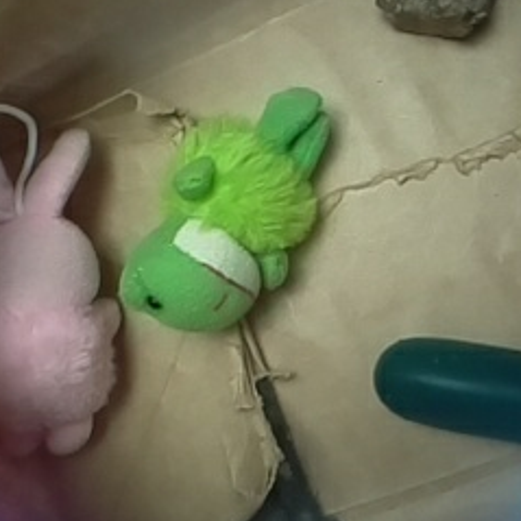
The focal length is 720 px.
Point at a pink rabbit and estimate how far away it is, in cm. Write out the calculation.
Location: (33, 328)
Edge pixels: (38, 168), (38, 447)
Size in pixels = 447 - 168 = 279 px
Real size ~ 8.2 cm
Distance = focal length * real size / size in pixels = 720 * 8.2 / 279 = 21.2 cm
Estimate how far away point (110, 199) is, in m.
0.226
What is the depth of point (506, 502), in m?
0.202
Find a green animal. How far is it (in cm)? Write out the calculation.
Location: (243, 201)
Edge pixels: (180, 328), (292, 90)
Size in pixels = sqrt((292 - 180)**2 + (328 - 90)**2) = 263 px
Real size ~ 7.4 cm
Distance = focal length * real size / size in pixels = 720 * 7.4 / 263 = 20.3 cm
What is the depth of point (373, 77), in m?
0.218
